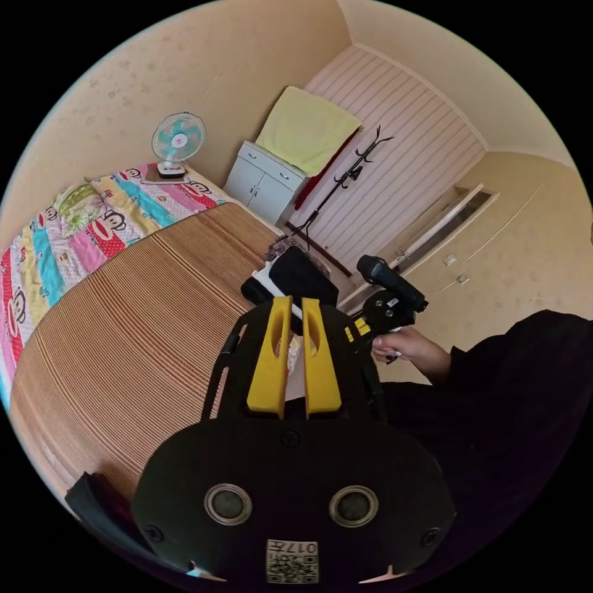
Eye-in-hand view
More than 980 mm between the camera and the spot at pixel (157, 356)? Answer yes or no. no
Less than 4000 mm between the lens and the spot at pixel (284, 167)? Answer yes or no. yes
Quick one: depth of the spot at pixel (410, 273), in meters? Roughly 1.665 m from the viewpoint.
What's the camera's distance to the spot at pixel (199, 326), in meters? Roughly 0.606 m.
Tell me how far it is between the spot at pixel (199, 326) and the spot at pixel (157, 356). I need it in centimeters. It comes to 19.6 cm.
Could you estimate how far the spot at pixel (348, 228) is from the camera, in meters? The spot at pixel (348, 228) sits about 2.674 m away.
